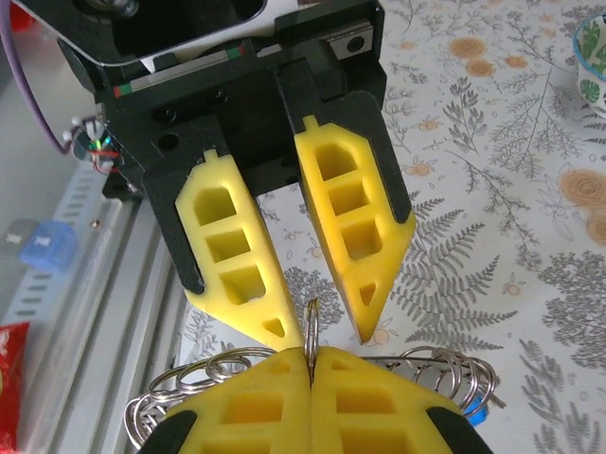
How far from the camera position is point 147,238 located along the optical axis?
0.327 meters

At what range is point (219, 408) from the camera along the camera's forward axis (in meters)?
0.065

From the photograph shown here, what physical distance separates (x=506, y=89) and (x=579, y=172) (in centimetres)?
11.8

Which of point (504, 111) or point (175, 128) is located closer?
point (175, 128)

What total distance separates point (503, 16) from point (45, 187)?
55.6 centimetres

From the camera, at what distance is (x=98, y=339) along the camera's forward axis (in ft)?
0.919

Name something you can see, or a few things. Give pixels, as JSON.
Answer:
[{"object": "blue key", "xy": [475, 417]}, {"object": "split ring", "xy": [311, 321]}]

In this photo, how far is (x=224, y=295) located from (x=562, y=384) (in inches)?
9.01

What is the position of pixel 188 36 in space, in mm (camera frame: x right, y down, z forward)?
(-34, -56, 107)

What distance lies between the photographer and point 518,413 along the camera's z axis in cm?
21.7

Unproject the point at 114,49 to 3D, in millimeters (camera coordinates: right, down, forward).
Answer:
(-52, -48, 100)

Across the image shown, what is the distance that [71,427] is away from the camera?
9.74 inches

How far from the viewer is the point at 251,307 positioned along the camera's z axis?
102 millimetres

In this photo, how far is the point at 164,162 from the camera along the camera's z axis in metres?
0.109

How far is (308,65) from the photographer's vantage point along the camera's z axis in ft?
0.366

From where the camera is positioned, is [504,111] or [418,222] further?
[504,111]

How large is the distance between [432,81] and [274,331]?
37.2cm

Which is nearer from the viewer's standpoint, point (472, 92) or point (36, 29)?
point (472, 92)
